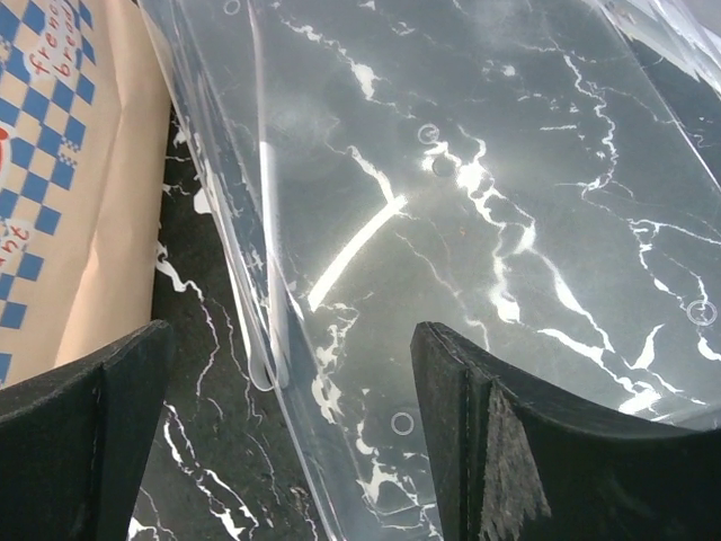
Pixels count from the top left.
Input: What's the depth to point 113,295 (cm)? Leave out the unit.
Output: 26.4
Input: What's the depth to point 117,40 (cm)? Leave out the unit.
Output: 26.5
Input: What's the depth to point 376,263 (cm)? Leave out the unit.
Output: 27.8
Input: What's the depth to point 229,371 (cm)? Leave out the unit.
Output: 28.9
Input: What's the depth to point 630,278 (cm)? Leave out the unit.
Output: 24.0
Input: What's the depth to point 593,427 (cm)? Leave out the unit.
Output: 6.8
